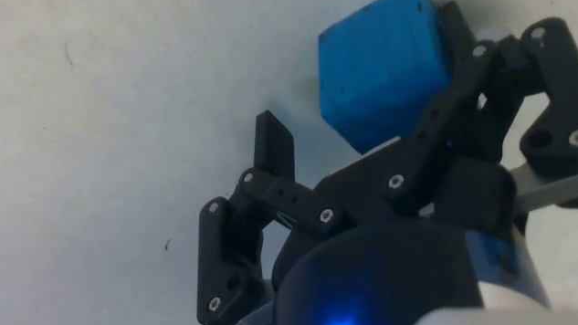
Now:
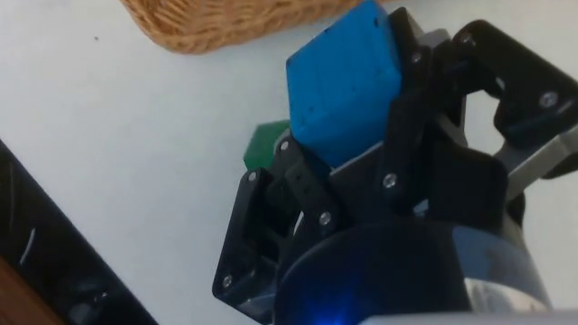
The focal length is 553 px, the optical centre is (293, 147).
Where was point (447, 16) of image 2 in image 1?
out of view
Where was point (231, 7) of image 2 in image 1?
out of view
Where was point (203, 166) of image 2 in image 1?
out of view
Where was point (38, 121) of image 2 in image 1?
out of view
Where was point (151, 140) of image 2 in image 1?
out of view
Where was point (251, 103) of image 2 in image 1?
out of view
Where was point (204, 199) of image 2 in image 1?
out of view
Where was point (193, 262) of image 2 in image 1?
out of view
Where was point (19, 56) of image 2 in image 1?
out of view
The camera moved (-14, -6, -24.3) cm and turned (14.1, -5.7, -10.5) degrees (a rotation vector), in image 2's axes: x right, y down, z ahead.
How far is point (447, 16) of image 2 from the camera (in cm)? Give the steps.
Same point in image 1: out of view, so can't triangulate
Estimated depth ~ 39.0 cm
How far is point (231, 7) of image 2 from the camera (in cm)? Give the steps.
Same point in image 1: out of view, so can't triangulate
Estimated depth ~ 37.5 cm
